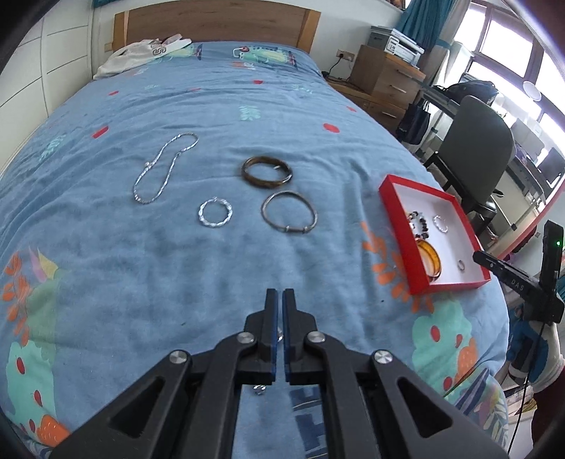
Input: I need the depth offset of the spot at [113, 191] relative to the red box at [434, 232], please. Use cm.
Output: -9.4 cm
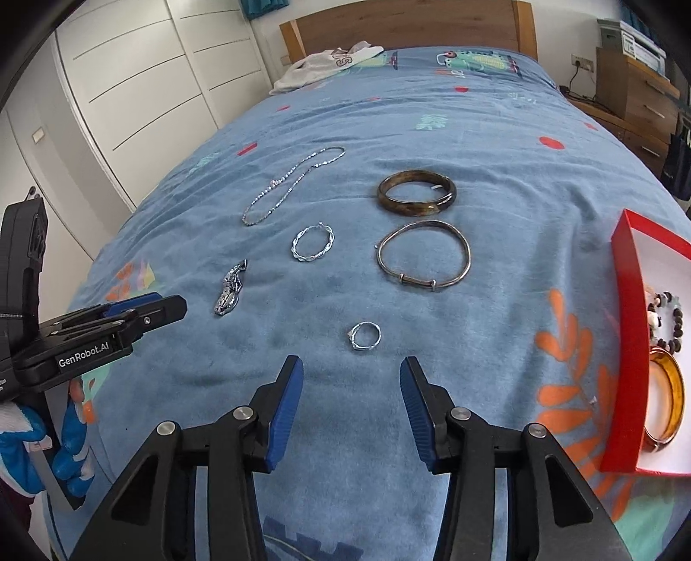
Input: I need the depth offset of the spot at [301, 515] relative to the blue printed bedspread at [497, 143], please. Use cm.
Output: -17.4 cm
